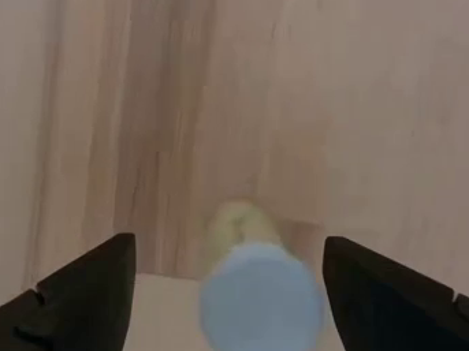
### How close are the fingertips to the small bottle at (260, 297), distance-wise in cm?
1.7 cm

